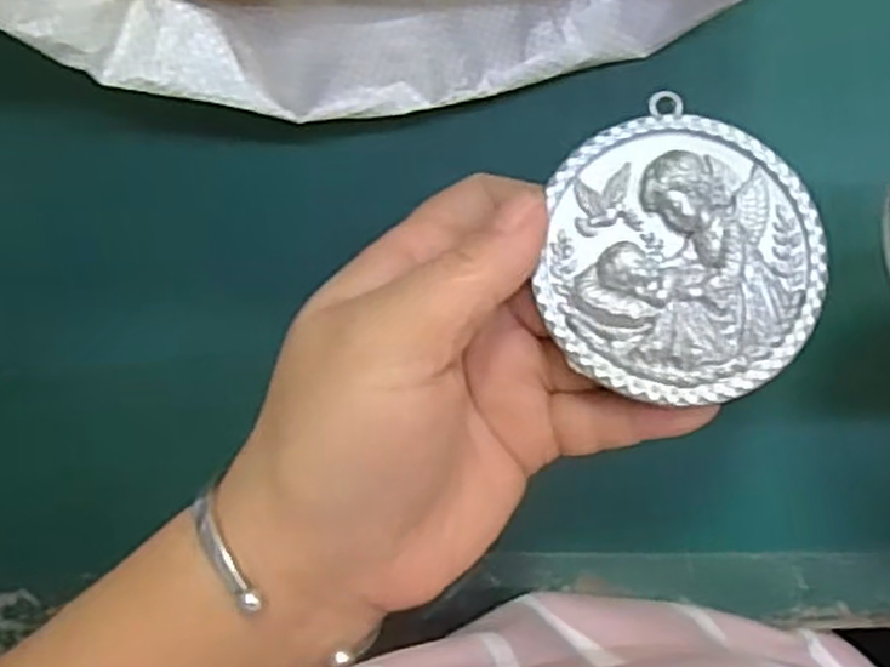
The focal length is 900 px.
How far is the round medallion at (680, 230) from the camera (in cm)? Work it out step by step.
Edge pixels: (672, 92), (672, 407)
Real size ≈ 8.0 cm
Size in pixels = 407 - 92 = 315 px
Depth = focal length · real size / size in pixels = 900 · 8.0 / 315 = 22.9 cm
